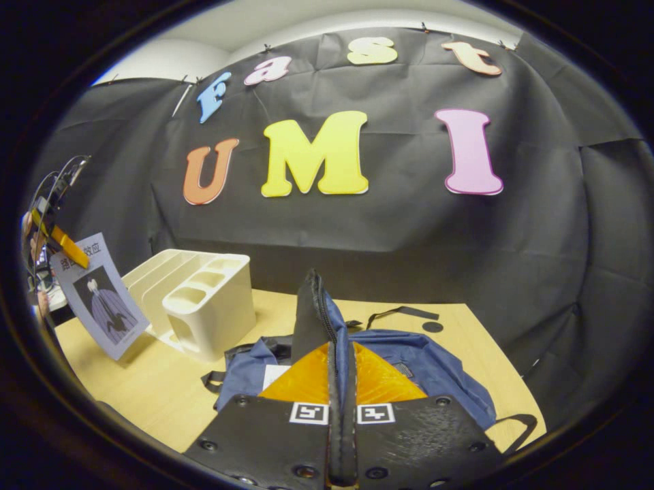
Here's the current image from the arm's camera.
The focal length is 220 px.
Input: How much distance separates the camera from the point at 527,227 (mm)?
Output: Approximately 433mm.
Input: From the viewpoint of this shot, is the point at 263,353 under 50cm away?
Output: yes
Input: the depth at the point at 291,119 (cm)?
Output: Close to 65.8cm.
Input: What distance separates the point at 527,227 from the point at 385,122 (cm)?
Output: Estimated: 52.7cm.
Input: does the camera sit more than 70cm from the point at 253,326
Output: no
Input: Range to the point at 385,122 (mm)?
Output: Somewhere near 550mm.
